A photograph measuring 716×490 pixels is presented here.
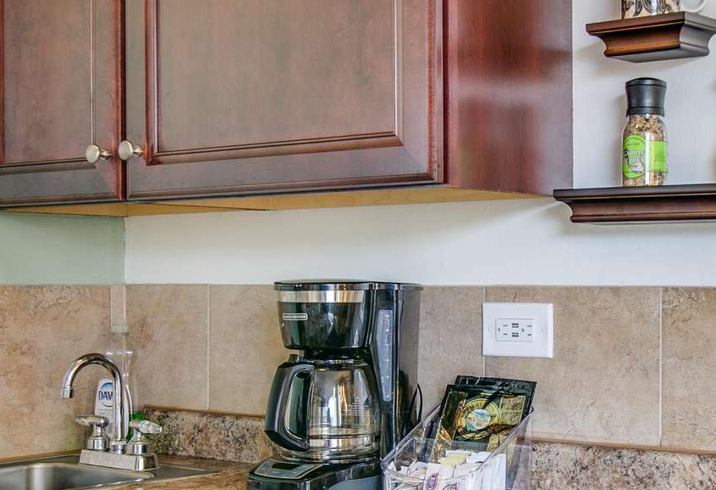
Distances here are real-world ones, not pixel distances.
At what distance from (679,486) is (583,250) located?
0.41 meters

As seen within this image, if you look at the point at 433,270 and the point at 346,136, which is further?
the point at 433,270

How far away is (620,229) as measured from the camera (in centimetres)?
186

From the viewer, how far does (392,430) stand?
6.58 feet

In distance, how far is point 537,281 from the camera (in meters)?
1.95

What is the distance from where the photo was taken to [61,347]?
8.05ft

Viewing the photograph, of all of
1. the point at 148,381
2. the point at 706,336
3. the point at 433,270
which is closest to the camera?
the point at 706,336

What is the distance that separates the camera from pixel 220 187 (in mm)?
1923

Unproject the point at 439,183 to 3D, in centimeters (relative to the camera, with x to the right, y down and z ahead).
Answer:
(11, -9, 166)

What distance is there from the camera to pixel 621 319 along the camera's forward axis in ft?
6.03

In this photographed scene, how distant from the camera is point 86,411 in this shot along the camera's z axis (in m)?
2.50

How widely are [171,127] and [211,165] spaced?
0.12 meters

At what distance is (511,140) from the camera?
1.78m

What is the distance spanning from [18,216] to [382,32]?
1017 mm

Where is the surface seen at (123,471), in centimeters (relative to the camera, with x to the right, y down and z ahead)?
(-45, 44, 226)

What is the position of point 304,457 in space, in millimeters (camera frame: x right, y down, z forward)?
(-89, 350, 1928)

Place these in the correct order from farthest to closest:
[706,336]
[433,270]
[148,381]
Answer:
[148,381] → [433,270] → [706,336]

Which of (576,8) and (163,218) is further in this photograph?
(163,218)

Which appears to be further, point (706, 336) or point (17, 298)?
point (17, 298)

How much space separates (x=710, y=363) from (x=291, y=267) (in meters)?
0.89

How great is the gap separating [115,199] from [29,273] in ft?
1.39

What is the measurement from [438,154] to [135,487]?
843 mm

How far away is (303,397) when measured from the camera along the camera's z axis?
194 cm
